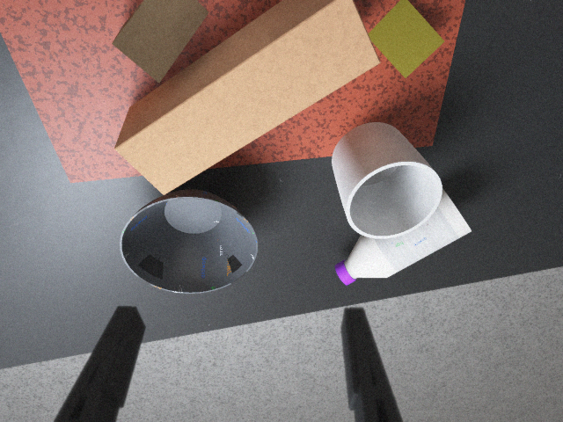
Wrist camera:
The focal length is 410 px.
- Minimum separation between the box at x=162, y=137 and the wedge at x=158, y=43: 0.6 in
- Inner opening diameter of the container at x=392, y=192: 3.4 in
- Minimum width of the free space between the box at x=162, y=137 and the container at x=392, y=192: 3.3 in
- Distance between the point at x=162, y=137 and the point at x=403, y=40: 8.9 in
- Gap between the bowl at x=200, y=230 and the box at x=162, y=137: 0.5 in
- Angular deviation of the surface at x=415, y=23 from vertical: 60 deg
